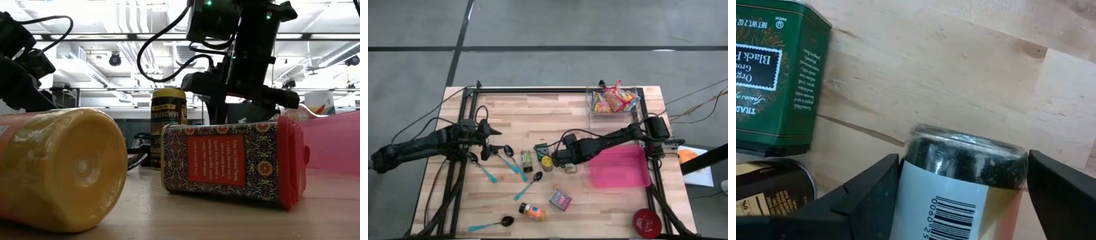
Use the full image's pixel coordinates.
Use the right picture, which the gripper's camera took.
In gripper-forward terms, how far away is the green black-pepper tin at <762, 76> from the tips? Reply in plain English.

The fingertips would draw level with the green black-pepper tin at <762, 76> after a forward move of 21mm.

I'm the arm. In my wrist camera, how far is the green black-pepper tin at <762, 76> above or below where I'm pointing? Reply in plain English.

From the hand camera's perspective, the green black-pepper tin at <762, 76> is offset from the gripper centerline by 38mm up.

Left or right of the claw is the green black-pepper tin at <762, 76>? Reply in plain English.

The lateral correction needed for the green black-pepper tin at <762, 76> is to the left.

